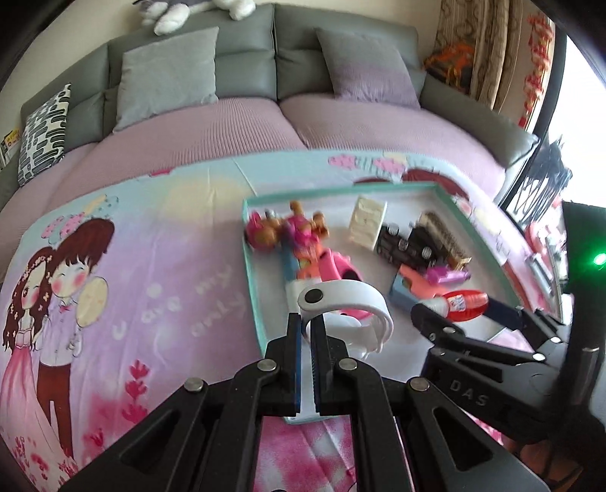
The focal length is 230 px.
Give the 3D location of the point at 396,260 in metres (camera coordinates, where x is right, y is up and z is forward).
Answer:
(0.099, 0.001, 0.229)

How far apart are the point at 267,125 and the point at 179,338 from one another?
1.680 ft

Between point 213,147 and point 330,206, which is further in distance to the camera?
point 213,147

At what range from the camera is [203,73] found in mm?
559

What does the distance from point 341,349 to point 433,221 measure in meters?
0.210

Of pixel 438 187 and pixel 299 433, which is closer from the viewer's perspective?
pixel 299 433

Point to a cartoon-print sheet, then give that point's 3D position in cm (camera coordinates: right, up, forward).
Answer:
(159, 265), at (-16.2, -0.5, 22.9)

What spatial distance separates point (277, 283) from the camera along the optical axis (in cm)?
22.4

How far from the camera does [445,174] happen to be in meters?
0.382

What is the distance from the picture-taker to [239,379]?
6.6 cm

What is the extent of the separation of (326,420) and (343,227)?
0.207m

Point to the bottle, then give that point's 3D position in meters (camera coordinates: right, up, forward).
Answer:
(459,302), at (0.129, -0.034, 0.156)

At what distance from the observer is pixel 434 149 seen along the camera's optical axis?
0.506 metres

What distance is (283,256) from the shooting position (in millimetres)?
233

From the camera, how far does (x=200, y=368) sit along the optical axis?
0.171 m

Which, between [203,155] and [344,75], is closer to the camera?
[203,155]

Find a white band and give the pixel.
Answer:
(352, 302)

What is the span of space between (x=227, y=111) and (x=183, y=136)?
0.191 m

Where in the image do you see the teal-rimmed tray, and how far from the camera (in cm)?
[249, 280], 19.3 cm

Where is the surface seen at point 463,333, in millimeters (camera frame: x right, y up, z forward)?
(93, -42, 106)

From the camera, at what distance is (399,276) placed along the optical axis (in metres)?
0.213
